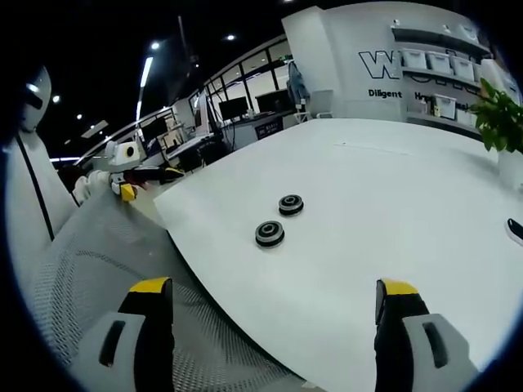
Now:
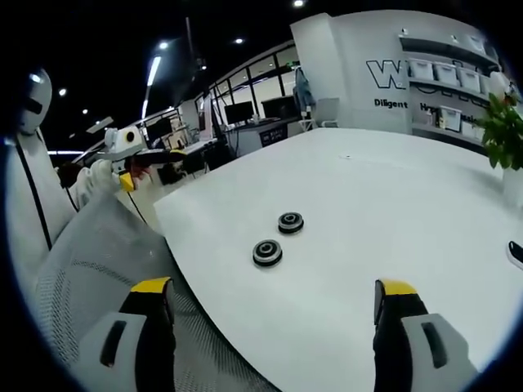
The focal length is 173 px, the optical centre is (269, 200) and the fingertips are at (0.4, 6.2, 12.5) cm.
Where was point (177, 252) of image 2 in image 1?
[180, 242]
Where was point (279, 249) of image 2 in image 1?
[280, 229]
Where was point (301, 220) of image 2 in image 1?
[300, 202]
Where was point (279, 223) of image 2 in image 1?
[280, 205]
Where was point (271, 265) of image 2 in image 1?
[274, 245]
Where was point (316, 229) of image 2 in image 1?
[316, 209]
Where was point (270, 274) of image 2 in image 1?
[272, 255]
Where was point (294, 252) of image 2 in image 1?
[296, 233]
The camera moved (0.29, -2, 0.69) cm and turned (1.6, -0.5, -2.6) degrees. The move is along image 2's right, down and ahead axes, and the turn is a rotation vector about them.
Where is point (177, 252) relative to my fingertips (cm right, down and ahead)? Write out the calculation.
Same point in image 1: (180, 242)
Lens distortion: too large to triangulate
Depth ≈ 29.6 cm
Right of the camera ≈ -18.2 cm
Down from the camera ≈ 10.3 cm
Offset = (right, down, depth) - fingertips = (-18.2, 10.3, 29.6) - (0.4, 6.2, 12.5) = (-18.6, 4.1, 17.1) cm
If I closed now, would that point be between the fingertips? no
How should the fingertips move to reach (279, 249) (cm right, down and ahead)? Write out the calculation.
Same point in image 1: (280, 229)
Lens distortion: too large to triangulate
Depth ≈ 23.8 cm
Right of the camera ≈ 1.3 cm
Down from the camera ≈ 6.9 cm
Offset = (right, down, depth) - fingertips = (1.3, 6.9, 23.8) - (0.4, 6.2, 12.5) = (0.9, 0.7, 11.3) cm
If I closed now, would that point be between the fingertips? no
